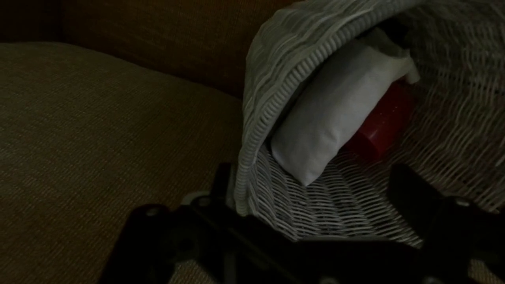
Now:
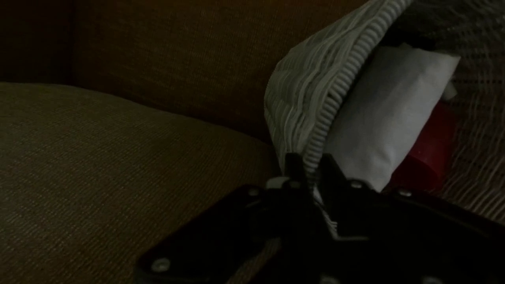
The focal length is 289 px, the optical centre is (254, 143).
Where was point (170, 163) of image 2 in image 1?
[160, 130]
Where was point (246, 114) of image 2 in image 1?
[234, 77]
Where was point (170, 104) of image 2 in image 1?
[161, 64]
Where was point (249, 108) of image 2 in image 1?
[236, 71]
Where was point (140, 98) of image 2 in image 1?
[132, 57]
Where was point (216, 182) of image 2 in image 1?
[201, 148]
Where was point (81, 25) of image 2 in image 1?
out of view
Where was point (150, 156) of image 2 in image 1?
[142, 124]
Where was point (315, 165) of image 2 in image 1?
moved
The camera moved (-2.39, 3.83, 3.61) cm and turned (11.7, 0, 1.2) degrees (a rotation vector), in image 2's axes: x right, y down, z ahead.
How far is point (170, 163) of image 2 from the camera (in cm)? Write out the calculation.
Match in image 1: (160, 130)
Lens distortion: small
Without the rotation = (160, 130) rotated by (-11.7, 0, -1.2) degrees = (159, 191)
Shift in y = 191 − 163 = 28 px
Pixels from centre = 191 − 143 = 48 px
Depth = (focal length × move down − pixels from centre × move ahead) ÷ shift = (289 × 3.83 − 48 × 3.61) ÷ 28 = (1106.87 − 173.28) ÷ 28 = 933.59 ÷ 28 = 33.3 cm
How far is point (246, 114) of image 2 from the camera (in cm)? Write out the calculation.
Match in image 1: (234, 77)
Lens distortion: small
Without the rotation = (234, 77) rotated by (-11.7, 0, -1.2) degrees = (234, 138)
Shift in y = 138 − 114 = 24 px
Pixels from centre = 138 − 143 = -5 px
Depth = (focal length × move down − pixels from centre × move ahead) ÷ shift = (289 × 3.83 − (-5) × 3.61) ÷ 24 = (1106.87 − (-18.05)) ÷ 24 = 1124.92 ÷ 24 = 46.9 cm
